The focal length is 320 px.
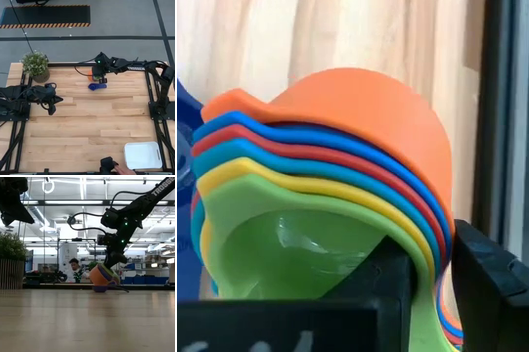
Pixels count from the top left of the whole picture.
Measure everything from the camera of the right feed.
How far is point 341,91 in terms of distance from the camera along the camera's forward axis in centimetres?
9.7

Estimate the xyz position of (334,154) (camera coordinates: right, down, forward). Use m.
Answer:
(-0.004, -0.005, 0.081)

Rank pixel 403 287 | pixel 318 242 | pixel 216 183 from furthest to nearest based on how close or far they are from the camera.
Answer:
pixel 318 242
pixel 216 183
pixel 403 287

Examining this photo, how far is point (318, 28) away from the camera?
0.615 ft

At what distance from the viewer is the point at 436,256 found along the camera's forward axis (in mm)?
85

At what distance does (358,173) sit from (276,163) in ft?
0.067

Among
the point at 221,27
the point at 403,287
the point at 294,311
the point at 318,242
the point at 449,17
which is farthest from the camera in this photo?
the point at 449,17

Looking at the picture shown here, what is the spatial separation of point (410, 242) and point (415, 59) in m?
0.162

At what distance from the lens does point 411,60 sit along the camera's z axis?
0.682 ft

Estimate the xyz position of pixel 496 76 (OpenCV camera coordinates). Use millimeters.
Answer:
(104, -72, 217)

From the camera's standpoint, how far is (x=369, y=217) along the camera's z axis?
8.1 centimetres

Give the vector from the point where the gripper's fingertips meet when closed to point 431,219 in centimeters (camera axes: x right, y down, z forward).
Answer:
(-0.6, -0.7, -2.2)

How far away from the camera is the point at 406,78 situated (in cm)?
20.6

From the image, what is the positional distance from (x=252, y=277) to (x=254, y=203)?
0.036 metres

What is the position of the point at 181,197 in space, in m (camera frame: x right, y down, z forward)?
(-0.070, 0.009, 0.144)

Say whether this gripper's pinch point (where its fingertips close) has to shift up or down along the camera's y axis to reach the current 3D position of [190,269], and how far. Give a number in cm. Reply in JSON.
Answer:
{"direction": "down", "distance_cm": 2.0}

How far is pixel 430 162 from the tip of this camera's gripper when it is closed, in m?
0.027

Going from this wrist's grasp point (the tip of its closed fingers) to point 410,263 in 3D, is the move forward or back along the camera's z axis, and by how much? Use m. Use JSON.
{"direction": "back", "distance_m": 0.027}

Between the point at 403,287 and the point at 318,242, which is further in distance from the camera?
the point at 318,242

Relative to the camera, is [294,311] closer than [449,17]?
Yes

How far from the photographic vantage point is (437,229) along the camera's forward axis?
8.4 centimetres

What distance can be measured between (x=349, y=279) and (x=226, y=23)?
157mm

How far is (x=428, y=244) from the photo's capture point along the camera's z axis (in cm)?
8.3

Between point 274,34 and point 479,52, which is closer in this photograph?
point 274,34

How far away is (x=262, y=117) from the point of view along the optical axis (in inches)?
3.34

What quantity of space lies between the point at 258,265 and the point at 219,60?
111 millimetres

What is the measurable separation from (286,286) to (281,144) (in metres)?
0.055
